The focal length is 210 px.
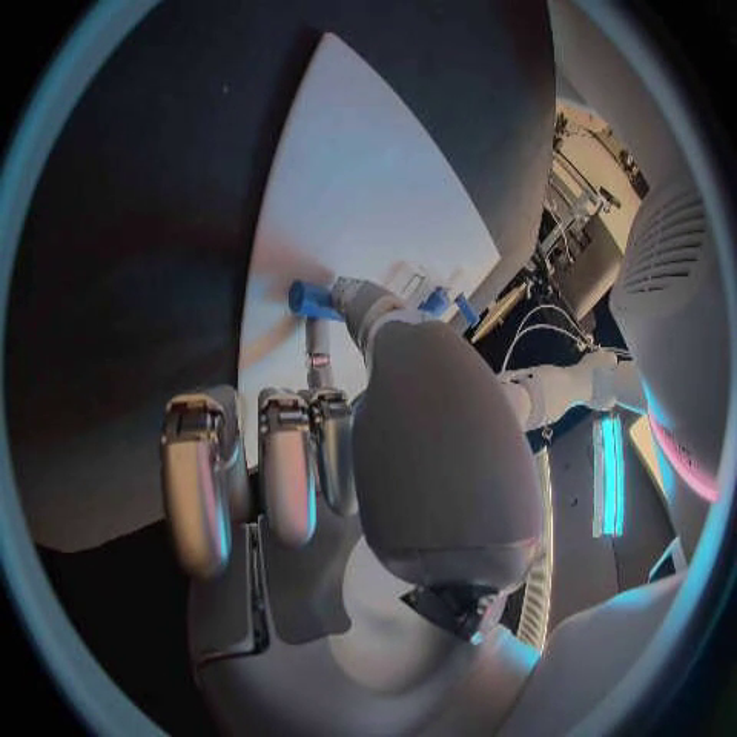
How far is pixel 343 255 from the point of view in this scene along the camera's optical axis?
0.109 metres

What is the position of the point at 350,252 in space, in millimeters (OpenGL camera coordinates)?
(-7, 53, -110)

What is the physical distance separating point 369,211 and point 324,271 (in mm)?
36

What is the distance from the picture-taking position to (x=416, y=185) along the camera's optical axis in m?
0.097

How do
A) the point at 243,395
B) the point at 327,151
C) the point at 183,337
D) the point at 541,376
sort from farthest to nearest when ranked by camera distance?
the point at 541,376
the point at 243,395
the point at 183,337
the point at 327,151

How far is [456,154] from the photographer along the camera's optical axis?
9.1 centimetres

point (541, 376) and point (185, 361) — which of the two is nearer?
point (185, 361)

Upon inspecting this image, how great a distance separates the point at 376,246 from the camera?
11.8cm

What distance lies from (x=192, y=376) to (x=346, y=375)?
0.164m

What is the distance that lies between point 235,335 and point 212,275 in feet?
0.122

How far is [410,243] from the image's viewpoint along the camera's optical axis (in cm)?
13.2

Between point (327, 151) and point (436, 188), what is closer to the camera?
point (327, 151)

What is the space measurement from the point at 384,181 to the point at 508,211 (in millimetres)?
207

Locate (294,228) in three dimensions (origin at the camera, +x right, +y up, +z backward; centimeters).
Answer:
(-3.0, 5.0, -8.0)

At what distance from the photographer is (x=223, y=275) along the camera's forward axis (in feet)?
0.256

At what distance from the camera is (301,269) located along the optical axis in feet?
0.328

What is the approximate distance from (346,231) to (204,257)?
0.222 ft

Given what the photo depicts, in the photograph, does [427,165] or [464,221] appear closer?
[427,165]

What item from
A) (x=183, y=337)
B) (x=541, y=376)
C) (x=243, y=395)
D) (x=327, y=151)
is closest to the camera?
(x=327, y=151)

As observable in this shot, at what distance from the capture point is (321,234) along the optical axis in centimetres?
9.1

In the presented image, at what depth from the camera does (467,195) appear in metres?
0.125

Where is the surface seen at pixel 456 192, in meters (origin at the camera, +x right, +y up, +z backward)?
(0.065, 0.098, -0.116)
